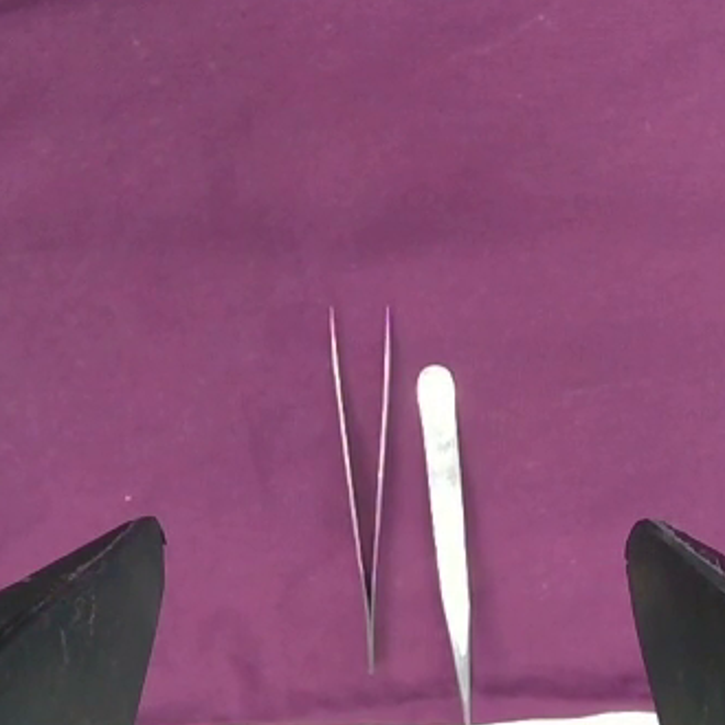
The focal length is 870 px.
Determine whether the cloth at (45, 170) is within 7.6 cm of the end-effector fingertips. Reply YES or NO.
NO.

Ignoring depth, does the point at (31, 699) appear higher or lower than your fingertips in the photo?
Lower.

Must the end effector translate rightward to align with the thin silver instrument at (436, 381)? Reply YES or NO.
YES.

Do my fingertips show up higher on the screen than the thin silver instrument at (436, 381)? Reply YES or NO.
NO.

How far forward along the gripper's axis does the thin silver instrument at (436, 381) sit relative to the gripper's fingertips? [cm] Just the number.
9

